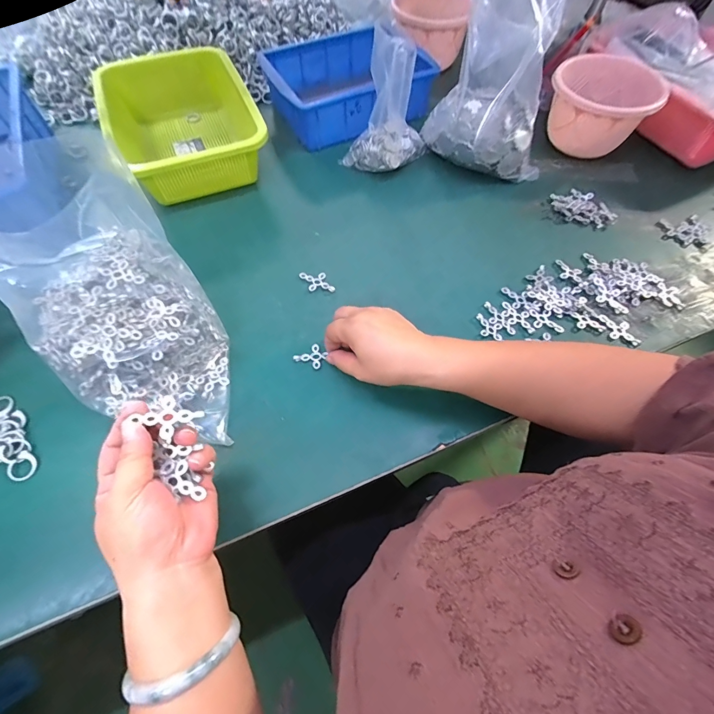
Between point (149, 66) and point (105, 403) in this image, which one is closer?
point (105, 403)

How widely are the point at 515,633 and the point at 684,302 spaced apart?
0.456 m

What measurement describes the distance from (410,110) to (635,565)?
2.140ft

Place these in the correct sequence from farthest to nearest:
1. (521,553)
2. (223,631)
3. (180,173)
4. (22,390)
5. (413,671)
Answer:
(180,173) → (22,390) → (223,631) → (521,553) → (413,671)

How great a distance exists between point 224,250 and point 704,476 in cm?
49.1

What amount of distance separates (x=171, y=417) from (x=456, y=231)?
0.415 m

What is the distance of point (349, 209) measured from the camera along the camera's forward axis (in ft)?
1.628

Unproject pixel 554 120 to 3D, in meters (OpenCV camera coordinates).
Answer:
(0.291, -0.349, 0.528)

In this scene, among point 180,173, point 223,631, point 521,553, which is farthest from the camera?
point 180,173

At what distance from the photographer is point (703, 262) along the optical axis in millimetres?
468

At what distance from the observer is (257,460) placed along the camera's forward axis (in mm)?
345

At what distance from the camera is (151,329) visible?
12.41 inches

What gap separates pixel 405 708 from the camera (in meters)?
0.163

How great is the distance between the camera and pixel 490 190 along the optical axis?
0.523 m

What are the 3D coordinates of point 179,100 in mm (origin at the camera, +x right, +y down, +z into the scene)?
(-286, -414, 579)

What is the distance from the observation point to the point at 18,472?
32.8 centimetres

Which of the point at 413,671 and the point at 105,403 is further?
the point at 105,403

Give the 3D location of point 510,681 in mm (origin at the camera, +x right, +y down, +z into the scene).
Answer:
(67, 142, 157)

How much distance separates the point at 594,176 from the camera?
1.801ft

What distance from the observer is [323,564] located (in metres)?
0.441

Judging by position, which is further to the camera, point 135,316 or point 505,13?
point 505,13

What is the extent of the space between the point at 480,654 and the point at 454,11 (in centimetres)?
92.3

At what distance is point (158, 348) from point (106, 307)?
0.052 metres
